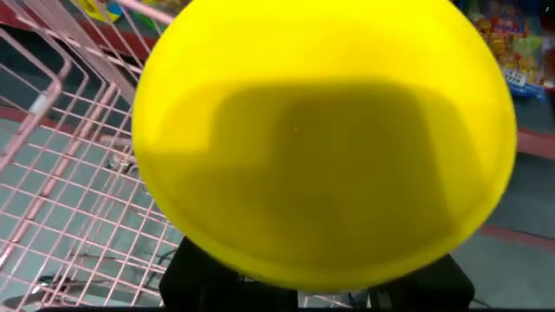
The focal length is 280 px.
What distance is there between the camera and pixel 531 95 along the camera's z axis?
0.453m

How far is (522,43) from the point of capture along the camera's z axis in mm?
484

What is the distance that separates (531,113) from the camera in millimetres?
458

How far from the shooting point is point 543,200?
2.937ft

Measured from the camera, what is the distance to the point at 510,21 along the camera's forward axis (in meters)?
0.503

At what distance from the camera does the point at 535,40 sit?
49.3 centimetres

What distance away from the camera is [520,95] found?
455 millimetres

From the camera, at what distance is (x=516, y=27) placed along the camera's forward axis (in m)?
0.498

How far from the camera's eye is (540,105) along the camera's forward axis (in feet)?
1.519
